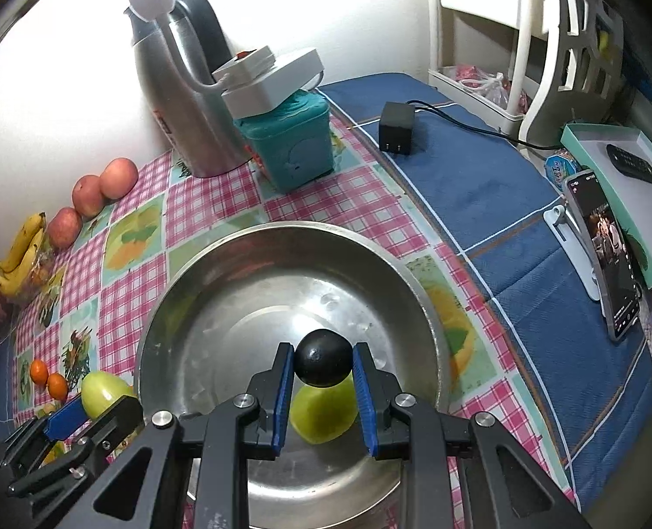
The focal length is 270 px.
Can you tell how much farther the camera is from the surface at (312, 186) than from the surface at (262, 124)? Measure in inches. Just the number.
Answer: 2.8
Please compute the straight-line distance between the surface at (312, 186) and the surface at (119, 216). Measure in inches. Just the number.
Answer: 12.3
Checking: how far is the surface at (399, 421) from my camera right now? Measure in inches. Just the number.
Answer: 2.7
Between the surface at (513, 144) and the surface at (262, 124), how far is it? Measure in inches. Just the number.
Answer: 13.0
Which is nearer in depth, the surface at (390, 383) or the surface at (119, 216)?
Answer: surface at (390, 383)
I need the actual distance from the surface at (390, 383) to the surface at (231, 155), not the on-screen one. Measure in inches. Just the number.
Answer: 12.5
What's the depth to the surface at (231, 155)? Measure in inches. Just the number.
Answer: 12.0
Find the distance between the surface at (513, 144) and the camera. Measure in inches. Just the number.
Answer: 11.1
